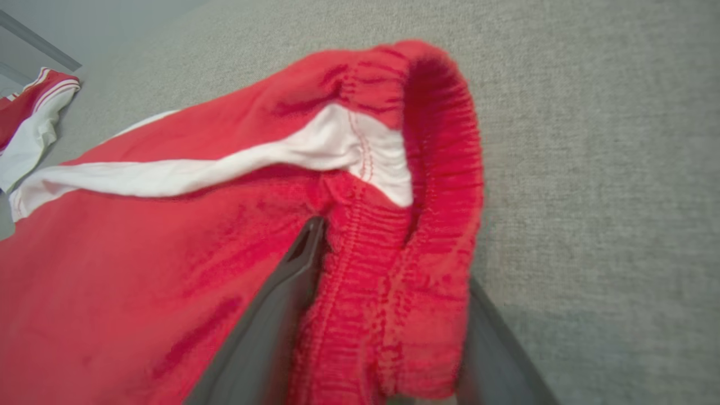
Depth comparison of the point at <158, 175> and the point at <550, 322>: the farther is the point at <158, 175>.
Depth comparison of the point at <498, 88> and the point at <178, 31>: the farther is the point at <178, 31>.
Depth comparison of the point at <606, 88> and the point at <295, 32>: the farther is the point at <295, 32>.
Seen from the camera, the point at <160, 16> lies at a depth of 22in.
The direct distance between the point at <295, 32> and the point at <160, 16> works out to 24in.
